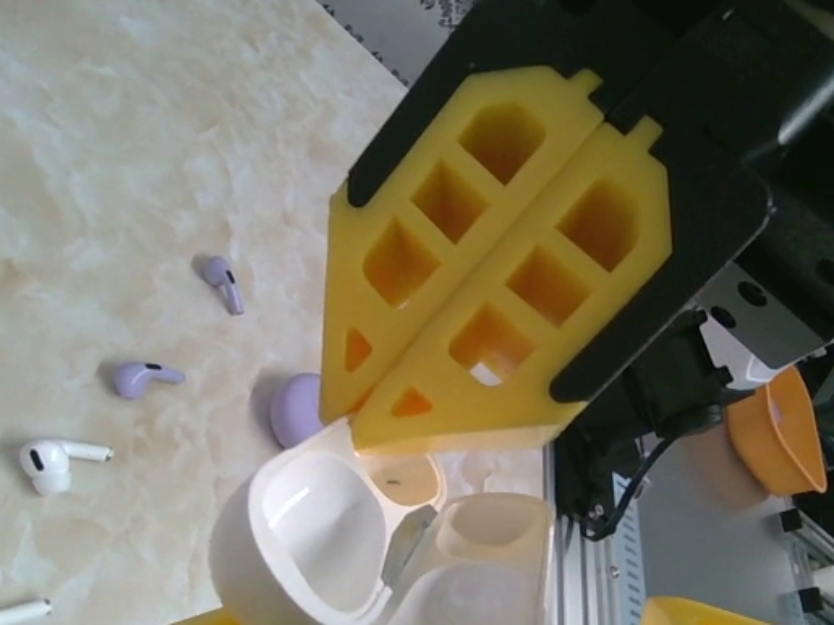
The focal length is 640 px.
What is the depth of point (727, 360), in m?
0.452
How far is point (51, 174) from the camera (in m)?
0.300
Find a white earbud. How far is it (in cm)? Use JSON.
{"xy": [42, 457], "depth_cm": 24.0}
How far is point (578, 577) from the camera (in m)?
0.482
